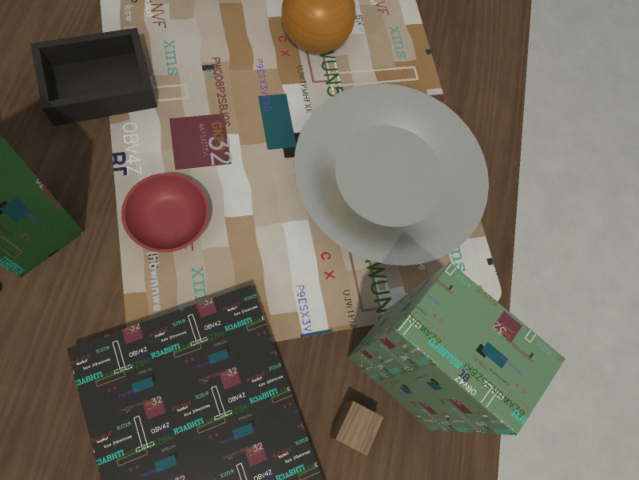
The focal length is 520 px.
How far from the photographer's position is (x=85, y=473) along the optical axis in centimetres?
43.7

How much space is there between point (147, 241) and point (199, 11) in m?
0.28

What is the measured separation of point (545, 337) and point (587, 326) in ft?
0.46

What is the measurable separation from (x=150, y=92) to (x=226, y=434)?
13.16 inches

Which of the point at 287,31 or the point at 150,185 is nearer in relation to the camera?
the point at 150,185

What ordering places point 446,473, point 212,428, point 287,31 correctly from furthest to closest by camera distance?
point 287,31 → point 446,473 → point 212,428

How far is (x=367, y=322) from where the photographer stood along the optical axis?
0.51 meters

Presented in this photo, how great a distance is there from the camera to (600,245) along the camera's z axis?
5.365ft

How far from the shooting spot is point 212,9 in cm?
60.1

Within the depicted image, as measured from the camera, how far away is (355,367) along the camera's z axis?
496 mm

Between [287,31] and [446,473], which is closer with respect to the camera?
[446,473]

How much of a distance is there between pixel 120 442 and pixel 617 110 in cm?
192.8

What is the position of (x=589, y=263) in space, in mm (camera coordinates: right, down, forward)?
(829, 72, 1610)

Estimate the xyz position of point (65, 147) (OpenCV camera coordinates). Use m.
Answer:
(-0.255, -0.092, 0.525)

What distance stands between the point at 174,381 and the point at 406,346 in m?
0.21

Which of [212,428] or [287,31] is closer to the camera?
[212,428]

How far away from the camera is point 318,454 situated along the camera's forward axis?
467 millimetres

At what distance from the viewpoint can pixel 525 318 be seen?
4.999ft

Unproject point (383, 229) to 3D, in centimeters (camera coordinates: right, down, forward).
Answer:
(6.6, -1.1, 53.7)

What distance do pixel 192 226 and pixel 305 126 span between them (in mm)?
157

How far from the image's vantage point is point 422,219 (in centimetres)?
54.8

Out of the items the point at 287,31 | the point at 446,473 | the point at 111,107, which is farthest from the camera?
the point at 287,31

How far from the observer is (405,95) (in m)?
0.58
